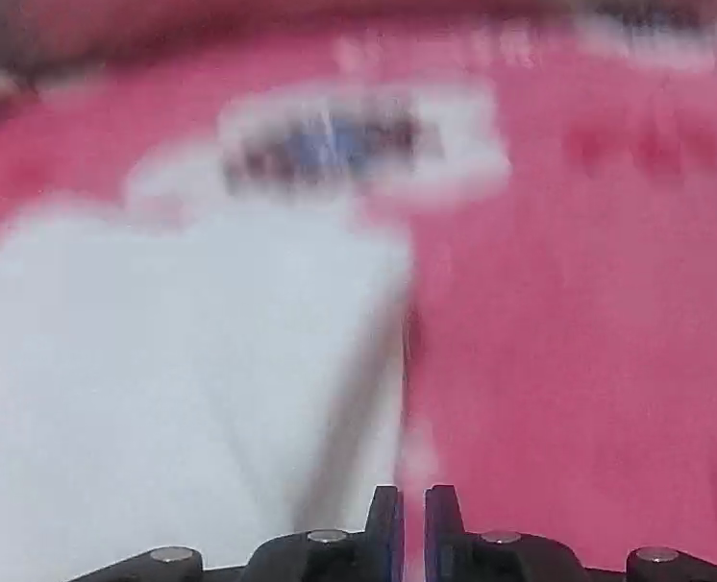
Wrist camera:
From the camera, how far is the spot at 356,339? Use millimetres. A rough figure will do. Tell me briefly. Looks like 228mm.
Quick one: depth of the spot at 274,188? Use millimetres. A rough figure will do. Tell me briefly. Estimated at 417mm.
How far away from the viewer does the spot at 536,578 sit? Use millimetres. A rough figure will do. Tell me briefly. I'd estimate 81mm.
